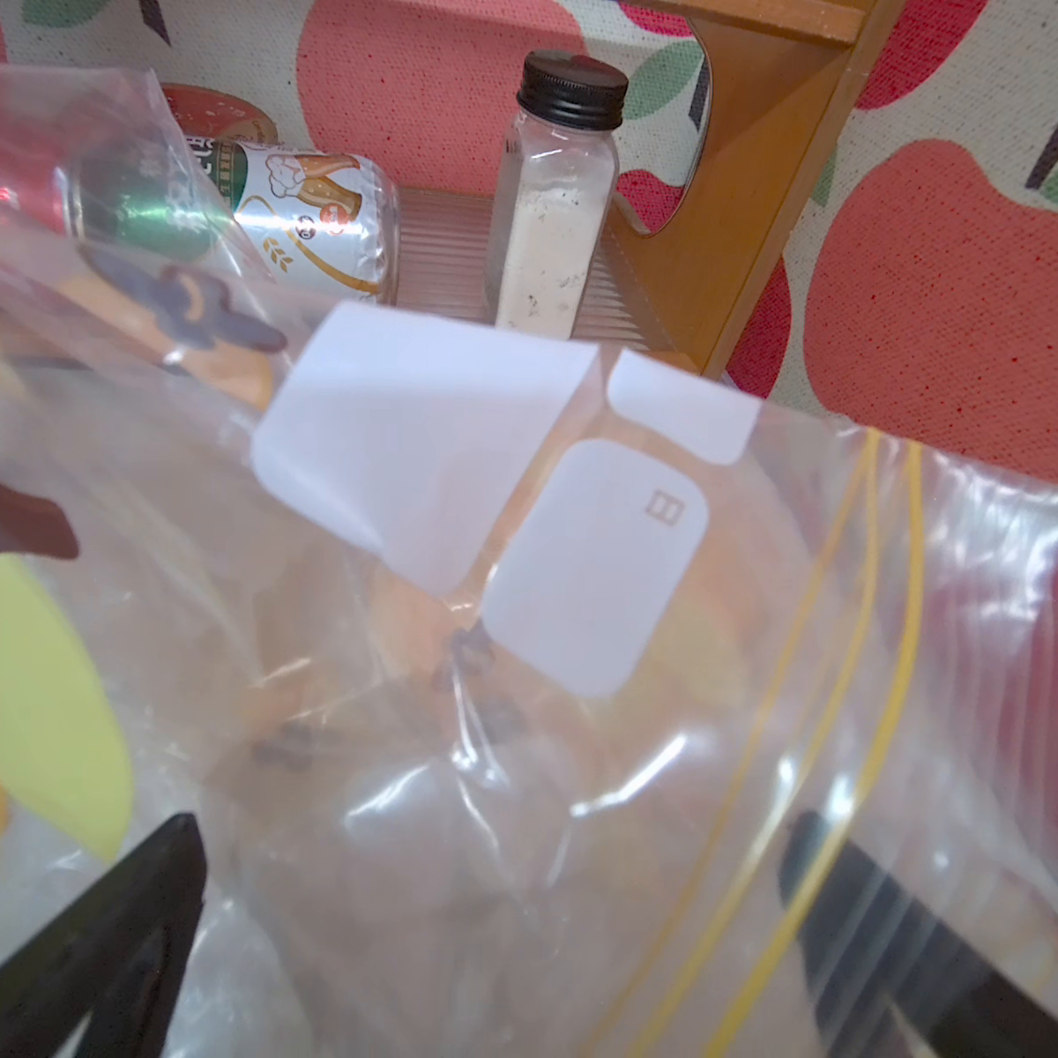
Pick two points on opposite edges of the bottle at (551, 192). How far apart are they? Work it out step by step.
Real span ≈ 4.8 cm
Edges: (498, 181), (608, 205)
Apparent span = √((608 − 498)² + (205 − 181)²) = 113 px
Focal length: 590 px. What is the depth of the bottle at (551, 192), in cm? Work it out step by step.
Distance from the camera = focal length × real span / apparent span = 590 × 4.8 / 113 = 25.1 cm
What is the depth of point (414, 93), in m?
0.39
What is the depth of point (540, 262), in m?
0.27
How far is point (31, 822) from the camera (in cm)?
14.3
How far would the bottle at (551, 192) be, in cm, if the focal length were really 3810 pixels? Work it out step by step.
Distance from the camera = focal length × real span / apparent span = 3810 × 4.8 / 113 = 161.8 cm
